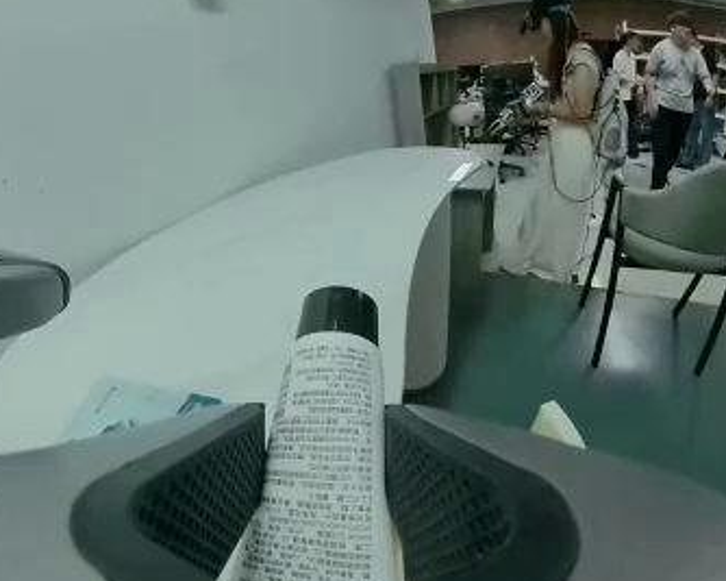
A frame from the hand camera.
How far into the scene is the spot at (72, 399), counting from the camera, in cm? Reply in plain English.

Relative to the camera, the spot at (72, 399) sits at a depth of 26.1 centimetres.

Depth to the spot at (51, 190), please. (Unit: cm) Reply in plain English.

The z-distance from the camera to the spot at (51, 190) is 41.0 centimetres.

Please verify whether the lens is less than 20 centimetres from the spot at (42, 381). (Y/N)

N

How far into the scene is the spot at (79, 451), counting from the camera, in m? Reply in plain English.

The spot at (79, 451) sits 0.061 metres from the camera.

